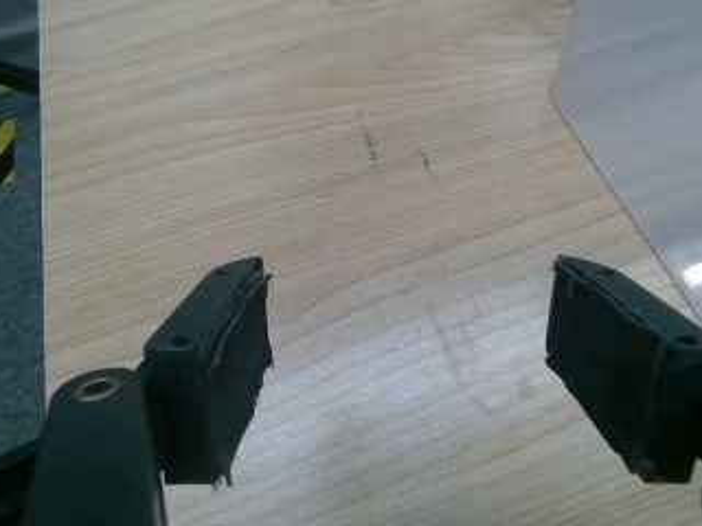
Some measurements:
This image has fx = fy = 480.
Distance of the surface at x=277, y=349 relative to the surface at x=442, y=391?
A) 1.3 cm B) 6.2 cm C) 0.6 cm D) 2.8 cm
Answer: B
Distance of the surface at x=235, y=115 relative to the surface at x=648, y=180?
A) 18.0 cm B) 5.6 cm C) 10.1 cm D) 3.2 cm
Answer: A
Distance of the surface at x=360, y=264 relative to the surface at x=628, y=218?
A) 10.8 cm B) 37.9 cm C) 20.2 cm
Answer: A
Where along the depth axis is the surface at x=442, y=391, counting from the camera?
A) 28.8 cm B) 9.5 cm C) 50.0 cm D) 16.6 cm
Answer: D
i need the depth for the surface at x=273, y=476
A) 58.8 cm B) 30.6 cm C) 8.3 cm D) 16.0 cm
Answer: D
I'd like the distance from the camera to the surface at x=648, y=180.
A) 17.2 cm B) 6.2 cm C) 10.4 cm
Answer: A
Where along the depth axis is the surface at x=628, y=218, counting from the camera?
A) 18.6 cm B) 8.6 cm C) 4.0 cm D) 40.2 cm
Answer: A
